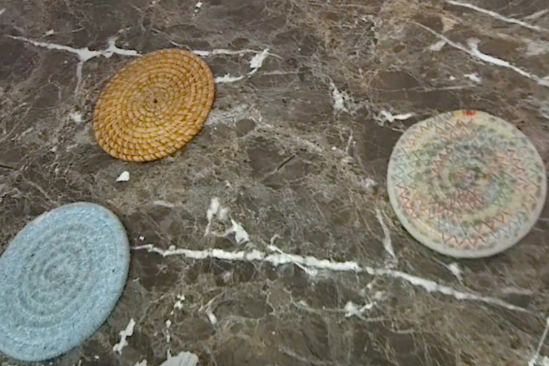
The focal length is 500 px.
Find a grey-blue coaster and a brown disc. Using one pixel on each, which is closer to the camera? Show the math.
Grey-blue coaster: pixel (59, 272), depth ≈ 36.3 cm
Brown disc: pixel (154, 104), depth ≈ 42.8 cm
Depths: 36.3 < 42.8
Answer: grey-blue coaster
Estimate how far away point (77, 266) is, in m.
0.363
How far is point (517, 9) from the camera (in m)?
0.424
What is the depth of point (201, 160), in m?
0.397
